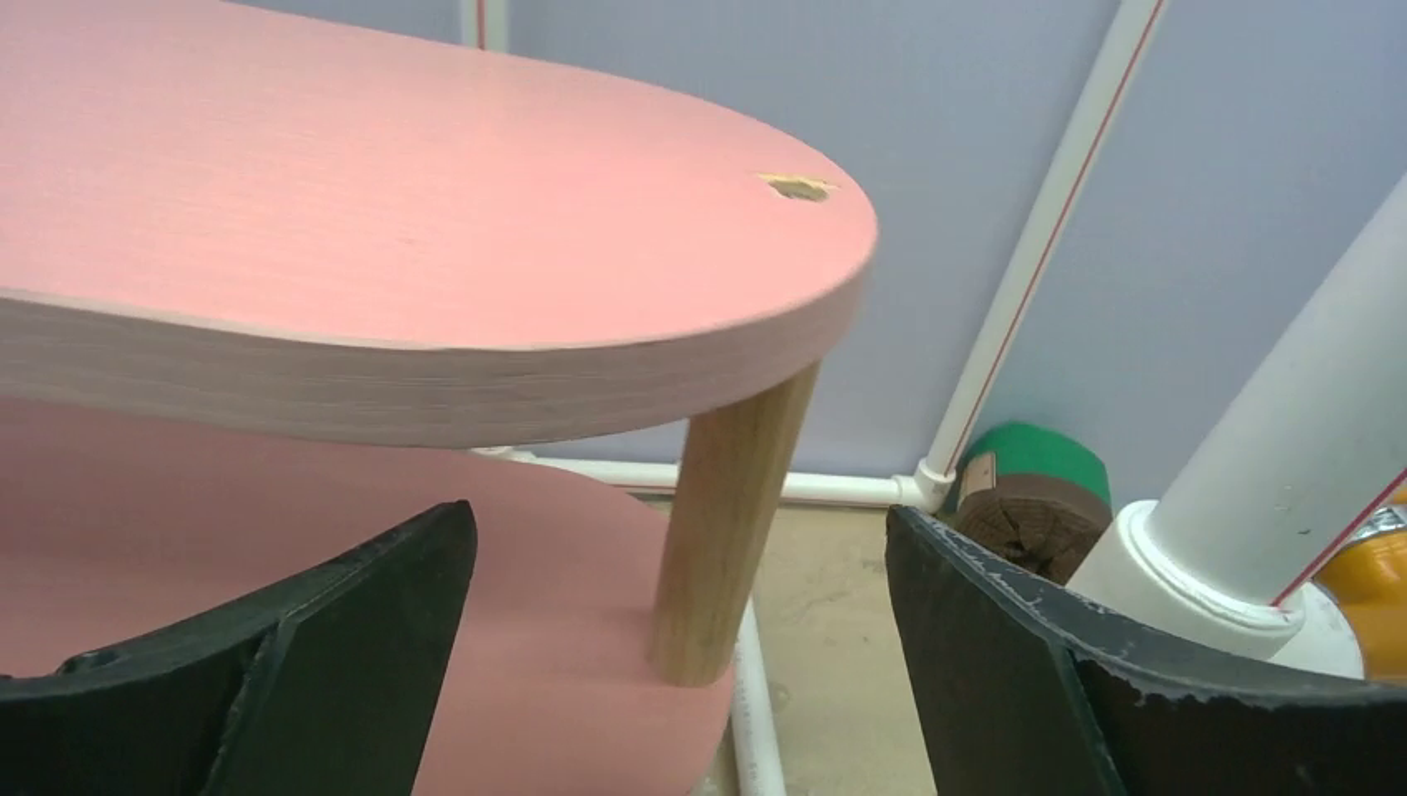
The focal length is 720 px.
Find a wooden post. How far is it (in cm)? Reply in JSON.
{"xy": [740, 443], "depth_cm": 18.4}
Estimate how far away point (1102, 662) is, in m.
0.071
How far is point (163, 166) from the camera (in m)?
0.114
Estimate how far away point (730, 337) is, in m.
0.105
